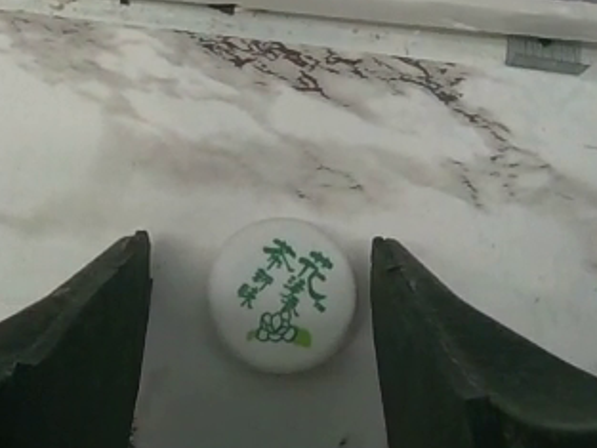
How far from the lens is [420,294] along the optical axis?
4.36 inches

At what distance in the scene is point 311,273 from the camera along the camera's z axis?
0.472 ft

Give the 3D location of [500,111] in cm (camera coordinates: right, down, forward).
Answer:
(4.4, -2.5, 16.3)

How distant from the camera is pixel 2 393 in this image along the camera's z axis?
7.8cm

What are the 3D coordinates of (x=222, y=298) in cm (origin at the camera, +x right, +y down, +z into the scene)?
(-1.5, 1.4, 14.4)

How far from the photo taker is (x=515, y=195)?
160 millimetres

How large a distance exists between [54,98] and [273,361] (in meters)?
0.073

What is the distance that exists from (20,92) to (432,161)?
90 mm

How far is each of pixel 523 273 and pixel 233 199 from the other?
0.205ft

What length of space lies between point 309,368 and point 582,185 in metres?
0.071

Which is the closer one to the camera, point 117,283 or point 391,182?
point 117,283

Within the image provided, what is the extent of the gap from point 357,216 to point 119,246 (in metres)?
0.050

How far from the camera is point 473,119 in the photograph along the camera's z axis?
16.3 cm

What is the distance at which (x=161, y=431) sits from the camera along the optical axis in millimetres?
149

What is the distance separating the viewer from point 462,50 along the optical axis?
0.169 meters

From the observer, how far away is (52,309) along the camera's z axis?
10.6 centimetres

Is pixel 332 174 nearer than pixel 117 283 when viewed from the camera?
No

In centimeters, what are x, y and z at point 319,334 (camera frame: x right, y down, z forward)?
(0.4, 2.0, 14.2)

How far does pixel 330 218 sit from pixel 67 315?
0.068 m

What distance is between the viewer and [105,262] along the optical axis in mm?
129
